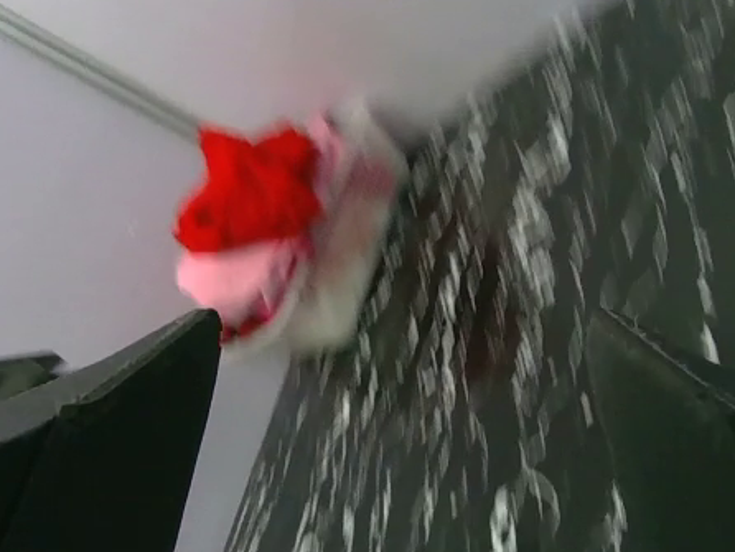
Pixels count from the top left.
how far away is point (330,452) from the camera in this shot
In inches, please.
About 27.1 inches.
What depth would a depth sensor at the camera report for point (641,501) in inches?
About 4.6 inches.
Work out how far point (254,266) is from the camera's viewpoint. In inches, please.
About 28.3 inches.
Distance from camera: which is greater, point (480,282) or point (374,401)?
Point (374,401).
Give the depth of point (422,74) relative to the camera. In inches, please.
About 32.0 inches.
